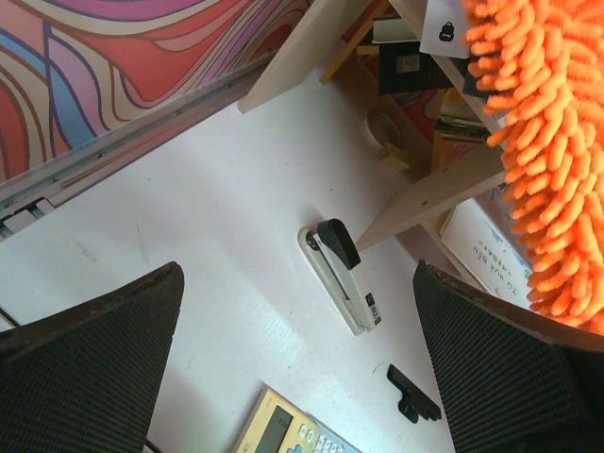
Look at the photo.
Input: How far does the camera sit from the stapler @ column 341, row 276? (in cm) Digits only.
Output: 45.3
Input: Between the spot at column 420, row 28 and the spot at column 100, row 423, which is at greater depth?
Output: spot at column 420, row 28
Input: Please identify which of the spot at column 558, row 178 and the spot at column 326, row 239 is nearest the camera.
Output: spot at column 558, row 178
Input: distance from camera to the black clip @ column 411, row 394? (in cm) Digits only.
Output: 47.8
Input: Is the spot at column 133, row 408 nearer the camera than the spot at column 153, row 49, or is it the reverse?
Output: spot at column 133, row 408
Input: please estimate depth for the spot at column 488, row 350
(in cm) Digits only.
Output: 8.9
